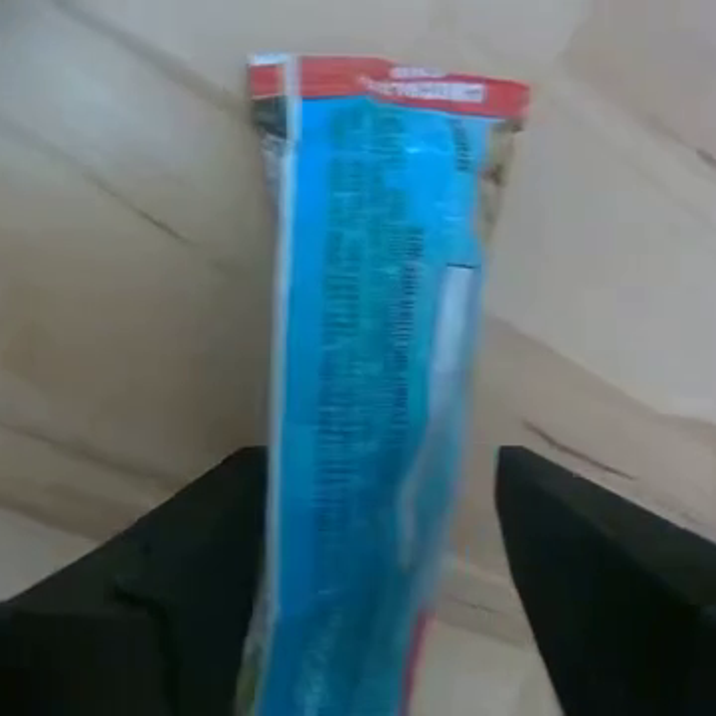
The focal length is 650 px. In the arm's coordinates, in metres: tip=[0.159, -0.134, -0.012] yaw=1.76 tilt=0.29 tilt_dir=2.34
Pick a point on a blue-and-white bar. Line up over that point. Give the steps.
Blue-and-white bar: pixel (368, 358)
Spot straight below the gripper: (381, 470)
Offset right in the picture ≈ -0.008 m
Offset up in the picture ≈ 0.023 m
Picture right, in the arm's axes = (cos(yaw), sin(yaw)) = (cos(1.76), sin(1.76)) = (-0.188, 0.982)
Picture up, in the arm's axes = (-sin(yaw), cos(yaw)) = (-0.982, -0.188)
Move = offset right × picture right + offset up × picture up = -0.008 × (-0.188, 0.982) + 0.023 × (-0.982, -0.188) = (-0.021, -0.012) m
New position = tip + move = (0.159, -0.134) + (-0.021, -0.012) = (0.138, -0.146) m
Length of the move = √((-0.021)² + (-0.012)²) = 0.024 m
Already lined up (within 0.02 m)? 0.024 ≥ 0.02, so no
